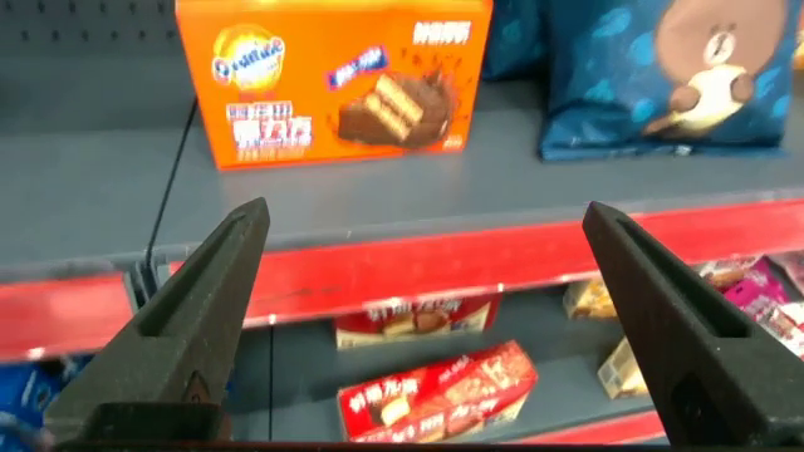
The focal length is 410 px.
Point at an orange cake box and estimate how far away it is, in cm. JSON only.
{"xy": [333, 80], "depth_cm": 25.3}
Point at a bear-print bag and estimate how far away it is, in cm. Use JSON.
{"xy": [671, 70], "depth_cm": 27.8}
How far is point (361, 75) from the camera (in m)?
0.257
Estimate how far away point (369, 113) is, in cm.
27.6
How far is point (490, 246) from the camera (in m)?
0.257
